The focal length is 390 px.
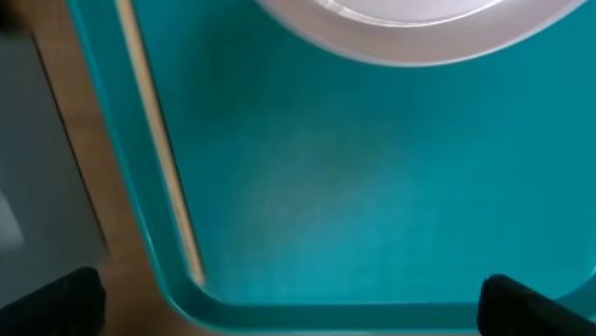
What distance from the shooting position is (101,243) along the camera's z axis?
269 mm

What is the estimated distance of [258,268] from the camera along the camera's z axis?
0.894ft

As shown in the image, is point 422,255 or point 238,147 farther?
point 422,255

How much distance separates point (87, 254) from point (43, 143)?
0.266 ft

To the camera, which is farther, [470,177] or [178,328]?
[178,328]

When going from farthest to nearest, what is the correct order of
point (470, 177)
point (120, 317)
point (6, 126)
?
point (120, 317) > point (470, 177) > point (6, 126)

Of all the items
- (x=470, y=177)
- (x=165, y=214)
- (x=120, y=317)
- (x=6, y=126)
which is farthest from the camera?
(x=120, y=317)

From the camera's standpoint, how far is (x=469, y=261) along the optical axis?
0.258 metres

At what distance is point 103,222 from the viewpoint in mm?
265

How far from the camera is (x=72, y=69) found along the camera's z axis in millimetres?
213

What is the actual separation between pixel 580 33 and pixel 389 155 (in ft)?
0.355

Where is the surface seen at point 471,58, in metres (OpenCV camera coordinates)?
(0.079, -0.050, 0.178)

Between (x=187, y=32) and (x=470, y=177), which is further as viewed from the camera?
(x=470, y=177)

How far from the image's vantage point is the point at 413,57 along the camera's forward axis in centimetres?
18.0

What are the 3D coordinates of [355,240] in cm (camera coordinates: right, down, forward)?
(3.7, 4.6, 25.5)

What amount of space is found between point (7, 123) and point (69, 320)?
15.6 centimetres

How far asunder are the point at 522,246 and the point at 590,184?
5.3 cm

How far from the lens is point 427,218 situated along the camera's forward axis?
0.798ft

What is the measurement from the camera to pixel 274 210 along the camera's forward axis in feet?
0.811

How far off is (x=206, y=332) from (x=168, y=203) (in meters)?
0.126

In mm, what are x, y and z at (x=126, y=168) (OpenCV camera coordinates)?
(-97, 0, 222)

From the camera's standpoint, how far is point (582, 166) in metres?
0.219

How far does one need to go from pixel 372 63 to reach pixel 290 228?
0.378 ft
